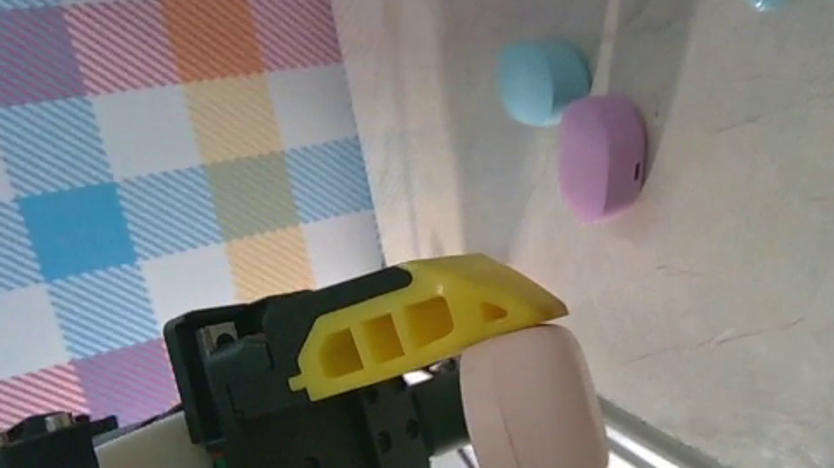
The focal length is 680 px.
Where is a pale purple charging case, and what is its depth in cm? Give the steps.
Pixel: (604, 136)
Edges: (602, 96), (602, 220)
Size in pixels = 220 - 96 = 124 px
Physical size ≈ 5.6 cm
Depth = focal length * physical size / size in pixels = 680 * 5.6 / 124 = 30.7 cm
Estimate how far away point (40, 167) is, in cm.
66.6
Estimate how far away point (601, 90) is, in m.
0.33
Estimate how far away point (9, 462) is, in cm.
12.2
